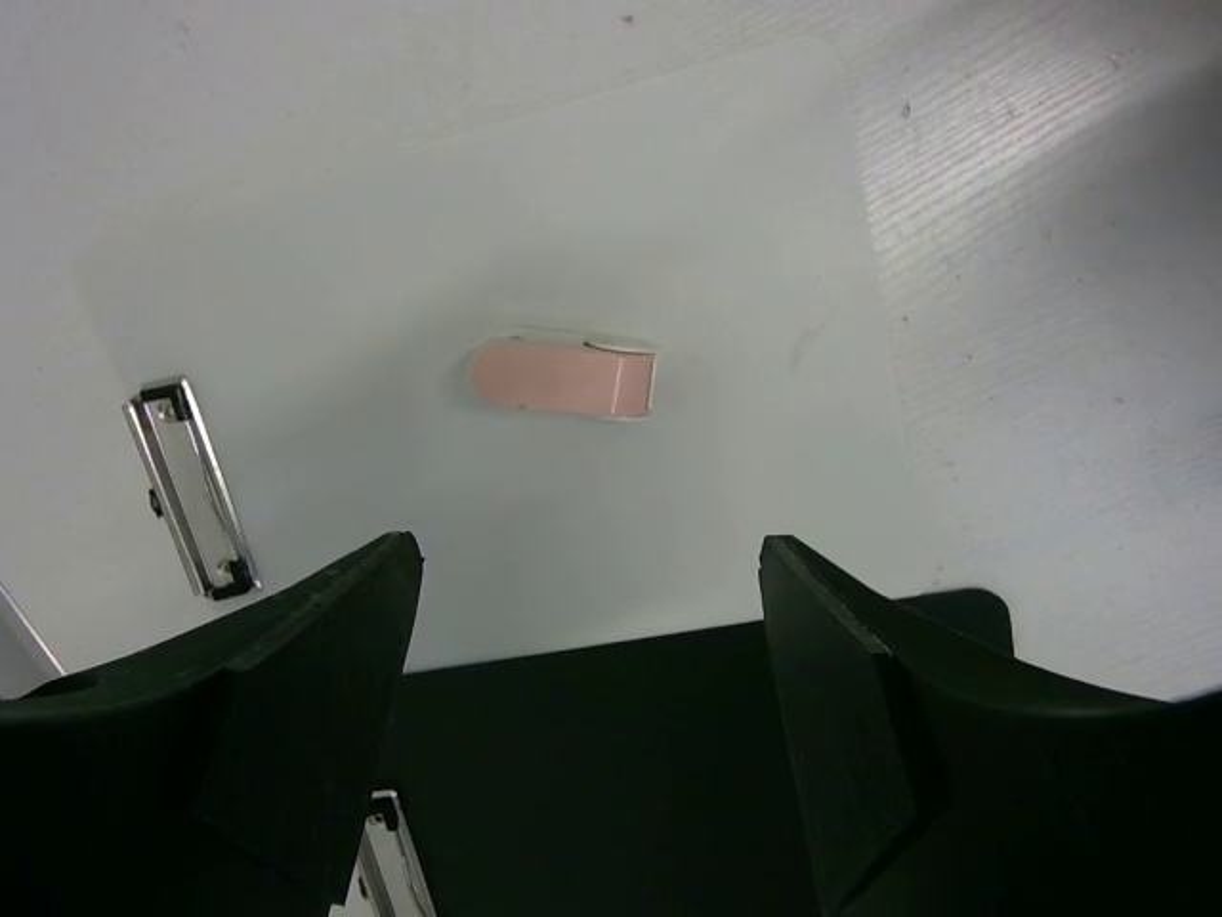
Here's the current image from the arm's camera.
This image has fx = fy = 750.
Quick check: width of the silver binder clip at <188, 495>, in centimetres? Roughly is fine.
~3 centimetres
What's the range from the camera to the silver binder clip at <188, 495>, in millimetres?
~319 millimetres
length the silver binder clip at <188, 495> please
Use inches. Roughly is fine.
~4 inches
